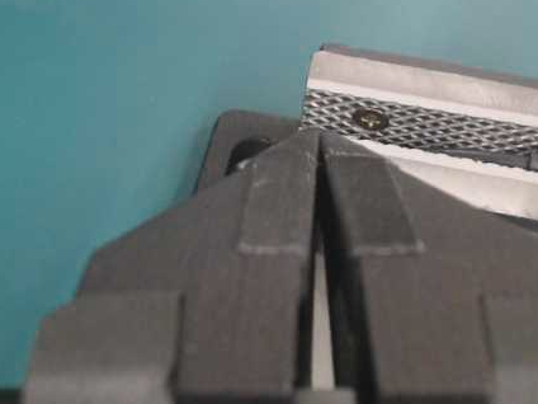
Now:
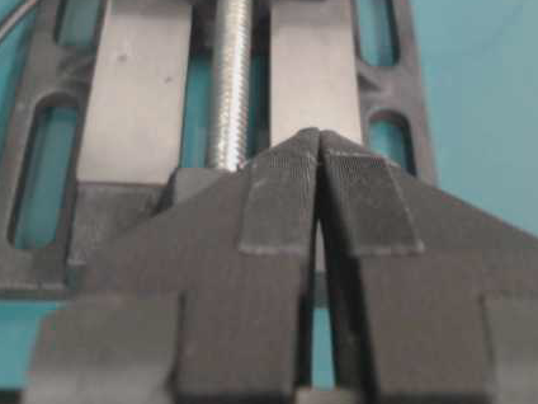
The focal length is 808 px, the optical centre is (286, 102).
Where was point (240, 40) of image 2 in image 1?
hidden
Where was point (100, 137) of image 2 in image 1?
out of view
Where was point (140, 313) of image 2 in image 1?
on the gripper
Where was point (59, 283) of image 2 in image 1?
out of view
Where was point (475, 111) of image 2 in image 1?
out of view
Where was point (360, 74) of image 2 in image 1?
out of view
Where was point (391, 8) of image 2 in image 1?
out of view
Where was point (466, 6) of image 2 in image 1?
out of view
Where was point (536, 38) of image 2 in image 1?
out of view
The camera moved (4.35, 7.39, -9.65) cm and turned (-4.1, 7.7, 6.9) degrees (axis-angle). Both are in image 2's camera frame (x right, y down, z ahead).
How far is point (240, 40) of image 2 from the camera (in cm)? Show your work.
In image 1: hidden, so can't triangulate
Depth by eye ~ 30.9 cm
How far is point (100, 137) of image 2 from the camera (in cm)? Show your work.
In image 1: out of view, so can't triangulate
Depth by eye ~ 28.6 cm
